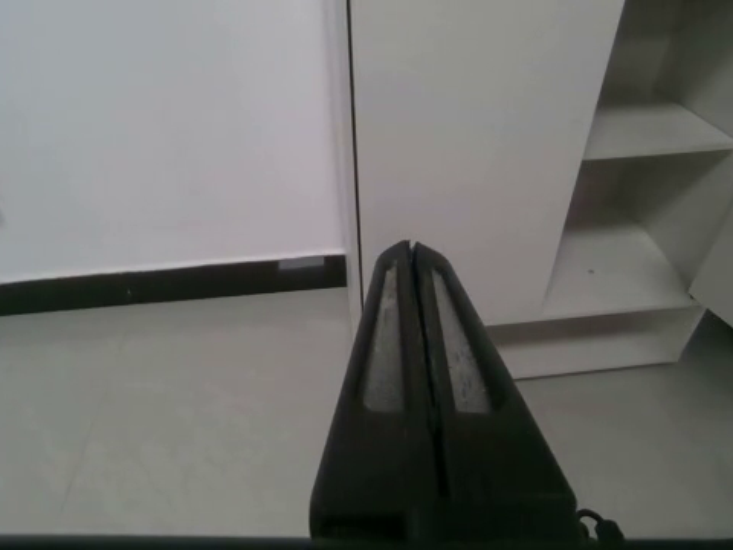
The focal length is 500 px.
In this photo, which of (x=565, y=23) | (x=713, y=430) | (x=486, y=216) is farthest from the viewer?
(x=713, y=430)

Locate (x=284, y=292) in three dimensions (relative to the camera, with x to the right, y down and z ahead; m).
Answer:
(-0.130, 0.028, 0.794)

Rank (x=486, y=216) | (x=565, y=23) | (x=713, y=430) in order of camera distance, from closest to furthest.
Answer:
(x=565, y=23) → (x=486, y=216) → (x=713, y=430)

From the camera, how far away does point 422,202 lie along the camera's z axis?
0.475 meters

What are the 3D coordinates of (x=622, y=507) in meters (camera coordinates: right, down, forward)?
(0.291, 0.266, 0.555)

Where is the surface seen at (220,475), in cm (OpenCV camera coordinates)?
(-17.4, 23.9, 58.8)

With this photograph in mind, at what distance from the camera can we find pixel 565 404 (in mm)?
662

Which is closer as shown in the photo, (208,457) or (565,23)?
(565,23)

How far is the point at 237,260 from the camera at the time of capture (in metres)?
0.761

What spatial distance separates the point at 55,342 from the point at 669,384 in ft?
2.918

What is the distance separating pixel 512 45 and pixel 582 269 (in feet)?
1.211

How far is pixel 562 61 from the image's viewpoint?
40.8 cm

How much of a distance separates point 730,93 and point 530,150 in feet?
0.908

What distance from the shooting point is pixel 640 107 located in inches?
24.17

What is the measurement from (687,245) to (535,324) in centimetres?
21.5

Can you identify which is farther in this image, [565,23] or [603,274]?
[603,274]

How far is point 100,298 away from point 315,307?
0.329m

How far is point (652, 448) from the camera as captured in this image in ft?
2.021

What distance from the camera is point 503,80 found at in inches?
16.15

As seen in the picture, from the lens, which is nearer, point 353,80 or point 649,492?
point 353,80

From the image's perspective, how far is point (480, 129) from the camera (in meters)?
0.435

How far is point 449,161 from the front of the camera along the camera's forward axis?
17.74 inches

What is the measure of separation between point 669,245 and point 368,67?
50.0cm
